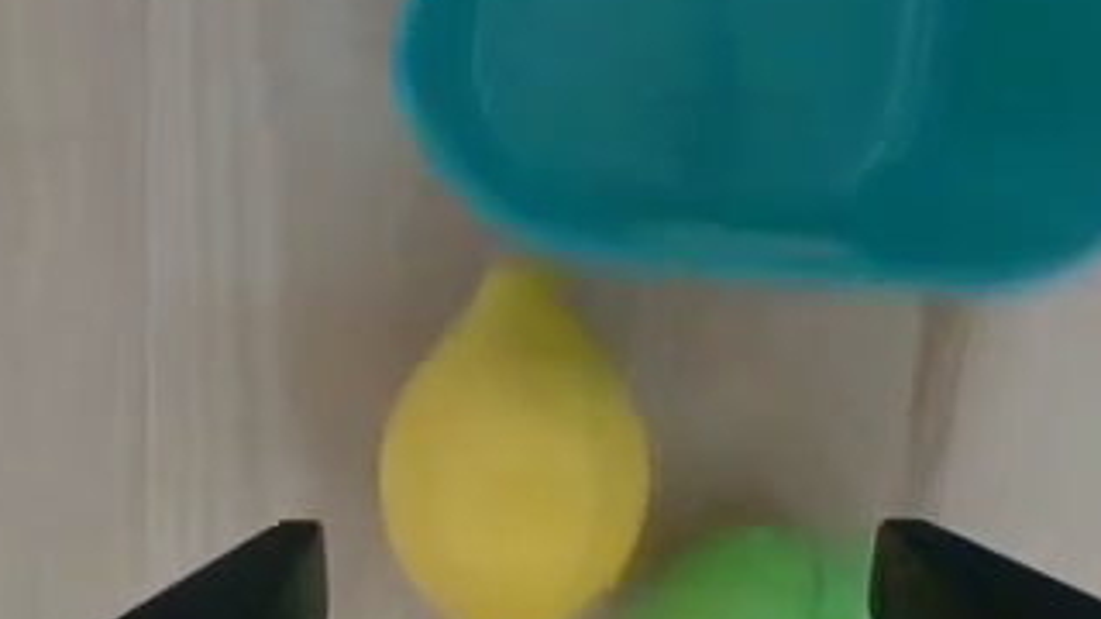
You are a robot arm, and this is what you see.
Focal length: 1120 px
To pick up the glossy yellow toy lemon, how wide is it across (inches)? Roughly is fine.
2 inches
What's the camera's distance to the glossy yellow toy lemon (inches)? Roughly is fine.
7 inches
